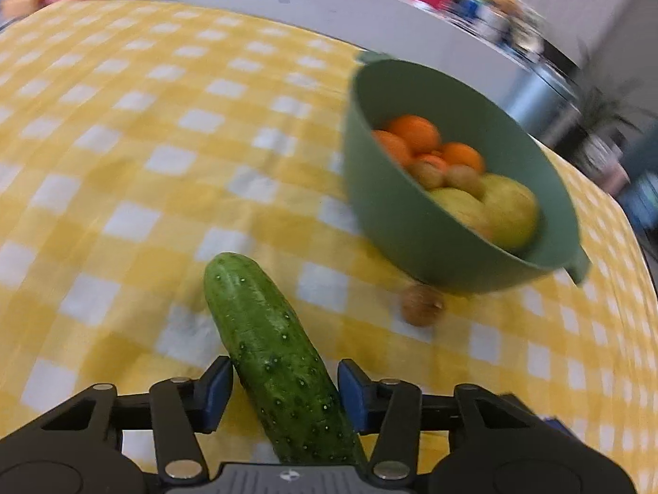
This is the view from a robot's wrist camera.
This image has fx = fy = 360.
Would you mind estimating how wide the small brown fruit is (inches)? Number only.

1.1

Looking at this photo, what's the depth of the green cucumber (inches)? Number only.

5.5

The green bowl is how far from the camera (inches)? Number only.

7.3

